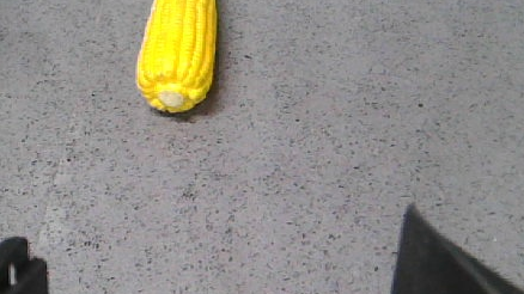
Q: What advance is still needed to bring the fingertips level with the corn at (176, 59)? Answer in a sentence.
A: It's 26.9 cm.
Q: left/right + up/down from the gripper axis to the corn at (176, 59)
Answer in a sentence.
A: Go 2.4 cm to the left and 2.9 cm down.
